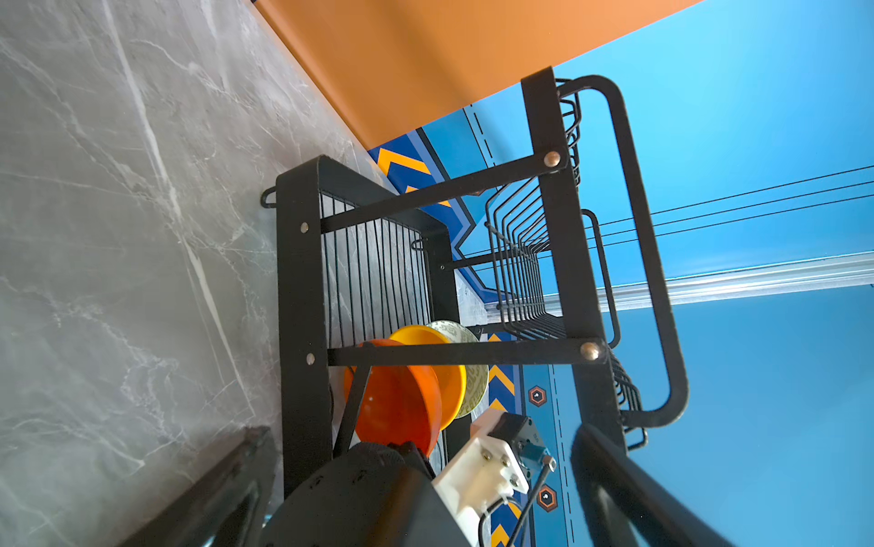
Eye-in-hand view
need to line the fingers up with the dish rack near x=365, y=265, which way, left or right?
left
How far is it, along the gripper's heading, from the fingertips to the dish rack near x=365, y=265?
29.0cm
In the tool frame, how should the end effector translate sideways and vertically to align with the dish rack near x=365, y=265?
left by 7.9cm, down by 8.5cm
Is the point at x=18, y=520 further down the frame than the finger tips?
yes
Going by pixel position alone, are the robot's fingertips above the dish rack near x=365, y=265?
no
